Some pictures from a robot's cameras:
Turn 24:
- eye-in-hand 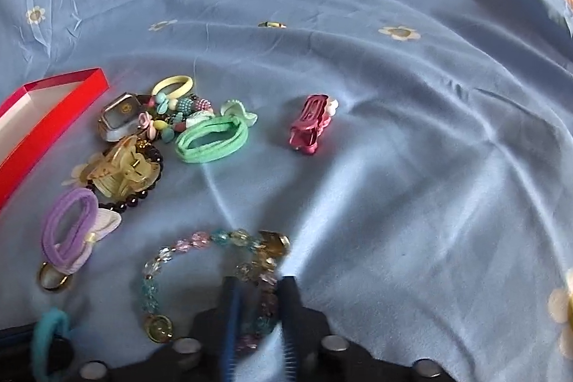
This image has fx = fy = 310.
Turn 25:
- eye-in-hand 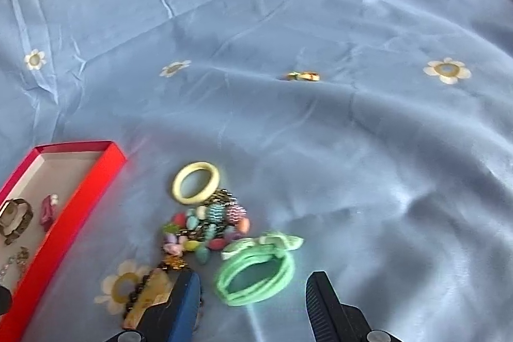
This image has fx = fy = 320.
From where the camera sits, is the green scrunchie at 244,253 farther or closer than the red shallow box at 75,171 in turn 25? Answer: closer
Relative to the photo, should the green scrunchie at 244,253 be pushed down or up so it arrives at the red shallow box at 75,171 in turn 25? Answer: up
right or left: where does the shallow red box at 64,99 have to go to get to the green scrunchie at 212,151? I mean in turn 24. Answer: right
